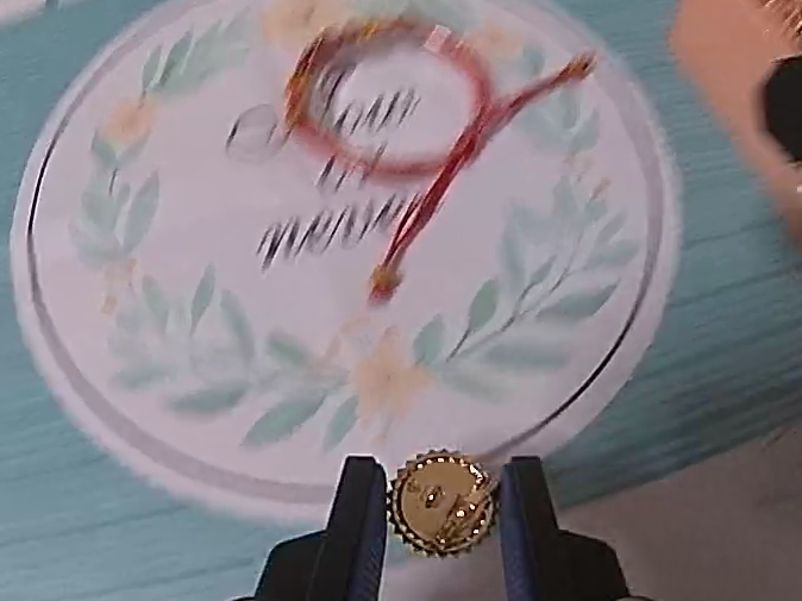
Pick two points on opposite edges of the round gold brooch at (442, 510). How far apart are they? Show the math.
Physical span ≈ 1.9 cm
Edges: (442, 451), (442, 557)
Span in pixels = 557 - 451 = 106 px
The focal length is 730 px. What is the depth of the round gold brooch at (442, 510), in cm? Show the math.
Depth = focal length * physical span / span in pixels = 730 * 1.9 / 106 = 13.1 cm
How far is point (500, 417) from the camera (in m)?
0.182
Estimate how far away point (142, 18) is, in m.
0.244
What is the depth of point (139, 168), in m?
0.212
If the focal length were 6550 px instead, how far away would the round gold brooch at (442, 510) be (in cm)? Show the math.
Depth = focal length * physical span / span in pixels = 6550 * 1.9 / 106 = 117.4 cm
